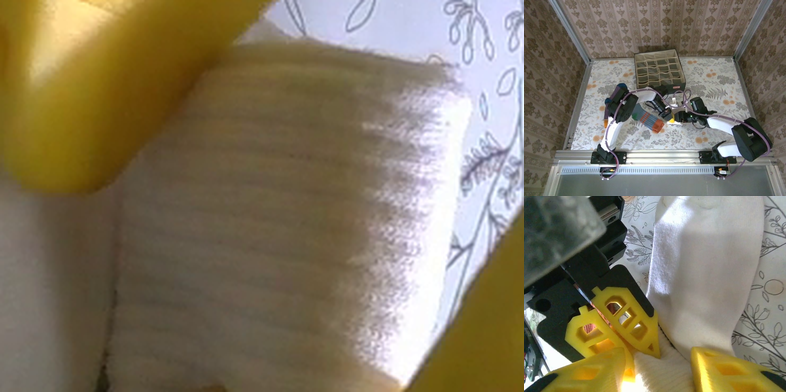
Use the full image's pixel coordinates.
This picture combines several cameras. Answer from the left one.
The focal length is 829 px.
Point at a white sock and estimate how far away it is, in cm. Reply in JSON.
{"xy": [287, 244], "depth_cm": 8.3}
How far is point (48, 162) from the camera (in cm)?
8.2
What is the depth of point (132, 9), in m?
0.077
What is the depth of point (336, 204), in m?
0.081
